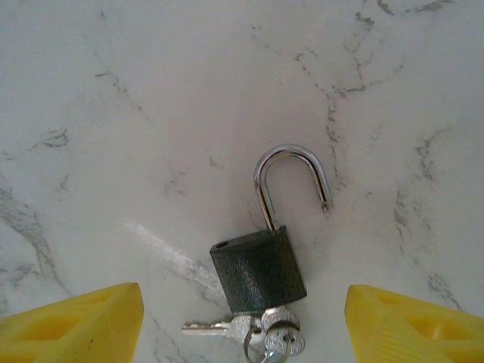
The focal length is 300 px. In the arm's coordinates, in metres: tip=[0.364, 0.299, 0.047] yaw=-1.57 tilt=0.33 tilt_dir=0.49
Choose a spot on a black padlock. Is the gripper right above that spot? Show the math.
Black padlock: at (259, 269)
Where the gripper would land: (252, 271)
Error right in the image ≈ 0.002 m
Error up in the image ≈ 0.001 m
Image right, in the arm's axes = (cos(yaw), sin(yaw)) = (cos(-1.57), sin(-1.57)) = (0.001, -1.000)
Image up, in the arm's axes = (-sin(yaw), cos(yaw)) = (1.000, 0.001)
Move = error right × image right + error up × image up = 0.002 × (0.001, -1.000) + 0.001 × (1.000, 0.001) = (0.001, -0.002) m
Goal = tip + move = (0.364, 0.299) + (0.001, -0.002) = (0.365, 0.297) m
Length of the move = √(0.001² + (-0.002)²) = 0.002 m
Lined up (within 0.02 m)? 0.002 < 0.02, so yes
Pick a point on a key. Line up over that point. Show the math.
Key: at (206, 327)
Where the gripper would land: (252, 271)
Error right in the image ≈ -0.023 m
Error up in the image ≈ -0.035 m
Image right, in the arm's axes = (cos(yaw), sin(yaw)) = (cos(-1.57), sin(-1.57)) = (0.001, -1.000)
Image up, in the arm's axes = (-sin(yaw), cos(yaw)) = (1.000, 0.001)
Move = error right × image right + error up × image up = -0.023 × (0.001, -1.000) + (-0.035) × (1.000, 0.001) = (-0.035, 0.023) m
Goal = tip + move = (0.364, 0.299) + (-0.035, 0.023) = (0.329, 0.322) m
Length of the move = √((-0.035)² + 0.023²) = 0.042 m
Already lined up (within 0.02 m)? 0.042 ≥ 0.02, so no
